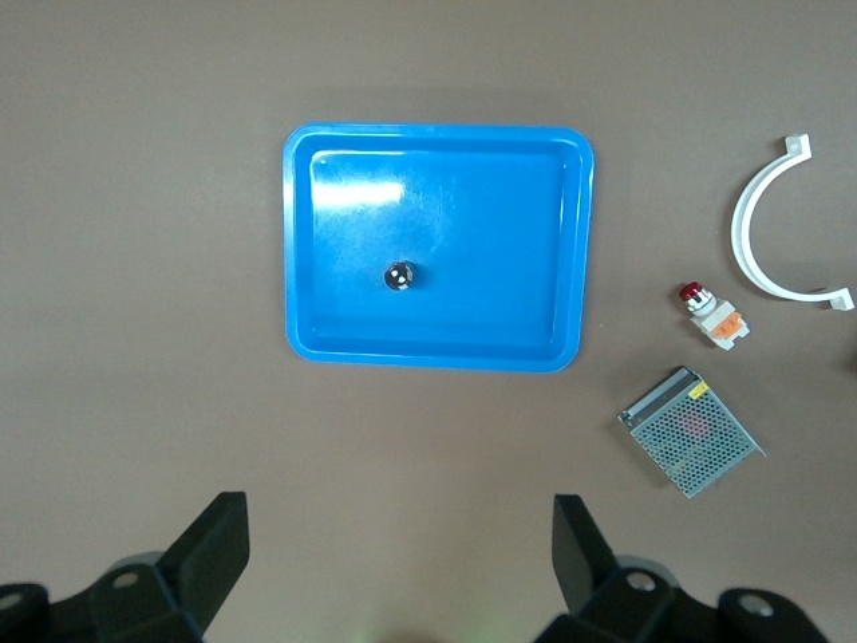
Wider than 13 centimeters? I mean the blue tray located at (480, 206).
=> Yes
